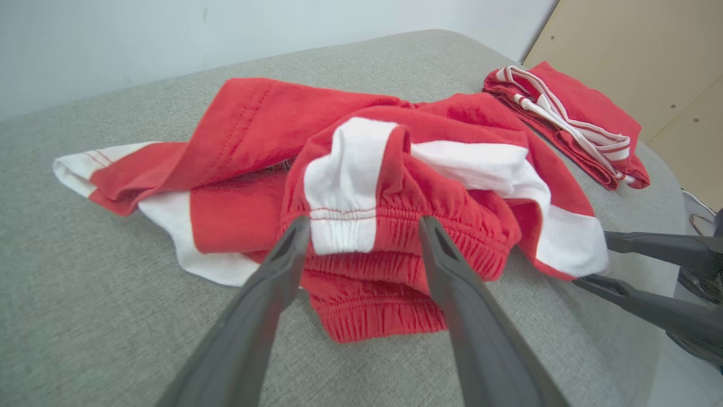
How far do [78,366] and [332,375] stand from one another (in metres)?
0.105

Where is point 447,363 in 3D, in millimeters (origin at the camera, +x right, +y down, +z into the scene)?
(45, 85, 136)

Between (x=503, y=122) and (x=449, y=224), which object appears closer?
(x=449, y=224)

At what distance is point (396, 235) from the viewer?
0.098 metres

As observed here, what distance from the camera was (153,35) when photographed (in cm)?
34.0

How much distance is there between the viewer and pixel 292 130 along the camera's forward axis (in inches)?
5.24

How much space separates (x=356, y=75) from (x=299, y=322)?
26.3cm

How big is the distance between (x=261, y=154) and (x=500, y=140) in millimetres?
111

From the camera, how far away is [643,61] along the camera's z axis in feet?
2.692

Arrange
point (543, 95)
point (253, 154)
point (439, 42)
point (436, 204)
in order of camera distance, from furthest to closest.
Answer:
point (439, 42)
point (543, 95)
point (253, 154)
point (436, 204)

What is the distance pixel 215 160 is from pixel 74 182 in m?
0.070

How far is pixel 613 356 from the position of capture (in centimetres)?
16.7

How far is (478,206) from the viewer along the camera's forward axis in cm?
11.4

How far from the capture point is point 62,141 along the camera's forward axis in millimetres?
182

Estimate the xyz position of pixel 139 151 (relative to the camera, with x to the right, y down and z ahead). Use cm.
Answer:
(-11.7, -2.4, 14.5)

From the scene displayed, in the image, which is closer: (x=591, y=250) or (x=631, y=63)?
(x=591, y=250)

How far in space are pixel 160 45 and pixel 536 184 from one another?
0.452 m

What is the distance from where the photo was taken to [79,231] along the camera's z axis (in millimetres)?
140

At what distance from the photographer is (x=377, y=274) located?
4.40 inches

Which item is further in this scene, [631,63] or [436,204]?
[631,63]

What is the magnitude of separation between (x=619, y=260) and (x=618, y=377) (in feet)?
0.319

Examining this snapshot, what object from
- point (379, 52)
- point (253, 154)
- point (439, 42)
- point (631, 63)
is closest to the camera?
point (253, 154)

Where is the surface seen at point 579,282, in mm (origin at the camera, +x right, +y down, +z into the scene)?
(141, 55, 168)
